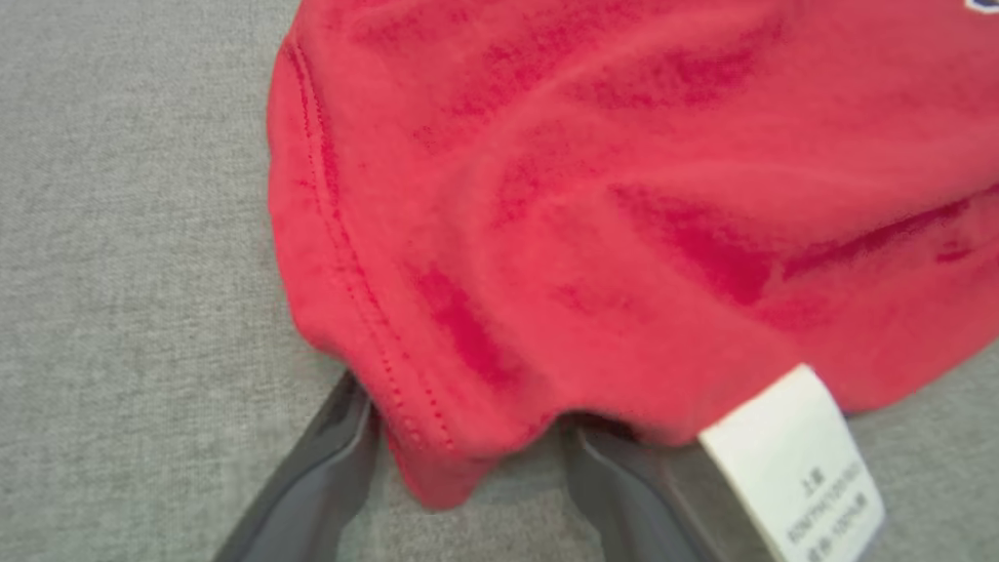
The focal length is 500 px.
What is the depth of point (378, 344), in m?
0.092
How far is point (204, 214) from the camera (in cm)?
12.3
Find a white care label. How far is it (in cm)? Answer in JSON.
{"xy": [780, 444], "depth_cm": 8.1}
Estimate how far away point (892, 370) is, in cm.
10.9
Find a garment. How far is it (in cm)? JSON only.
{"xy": [634, 196], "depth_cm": 10.6}
